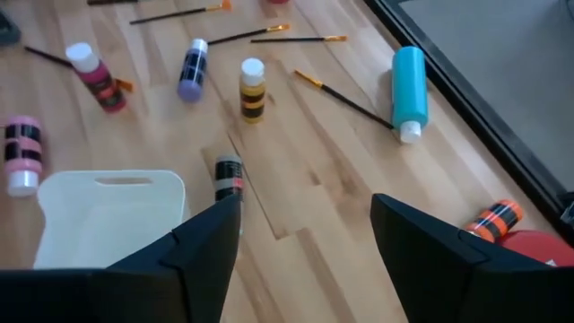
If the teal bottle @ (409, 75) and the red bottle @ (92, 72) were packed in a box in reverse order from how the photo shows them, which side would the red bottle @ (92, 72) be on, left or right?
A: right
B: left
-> A
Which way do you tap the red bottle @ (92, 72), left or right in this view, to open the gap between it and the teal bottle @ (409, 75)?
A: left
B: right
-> A
